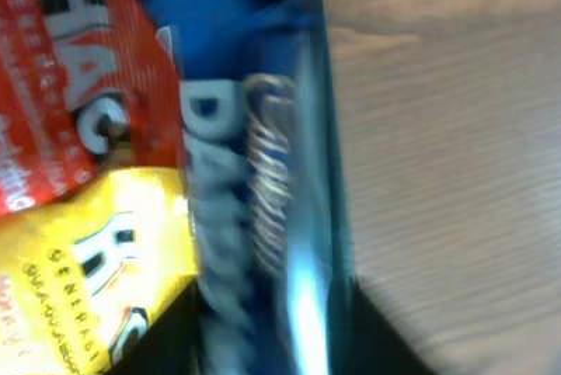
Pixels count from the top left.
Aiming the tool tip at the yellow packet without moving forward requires 7 cm left and 2 cm down.
